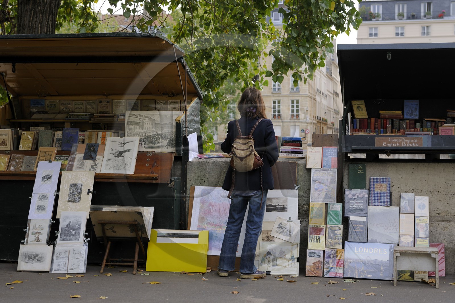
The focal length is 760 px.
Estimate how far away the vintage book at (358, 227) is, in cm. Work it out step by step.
Edges: (357, 216), (357, 241)
True size: about 23.1 cm
Size in the image = 241 - 216 = 25 px
Depth = focal length * true size / size in the image = 760 * 23.1 / 25 = 702.2 cm
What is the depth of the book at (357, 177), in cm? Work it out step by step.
Edges: (357, 163), (357, 189)
True size: about 22.6 cm
Size in the image = 189 - 163 = 26 px
Depth = focal length * true size / size in the image = 760 * 22.6 / 26 = 660.6 cm
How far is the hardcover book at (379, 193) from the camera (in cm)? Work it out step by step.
Edges: (379, 177), (379, 205)
True size: about 25.1 cm
Size in the image = 205 - 177 = 28 px
Depth = focal length * true size / size in the image = 760 * 25.1 / 28 = 681.3 cm
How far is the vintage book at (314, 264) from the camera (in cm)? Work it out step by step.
Edges: (315, 249), (314, 276)
True size: about 23.4 cm
Size in the image = sqrt((315 - 314)^2 + (276 - 249)^2) = 27 px
Depth = focal length * true size / size in the image = 760 * 23.4 / 27 = 658.7 cm
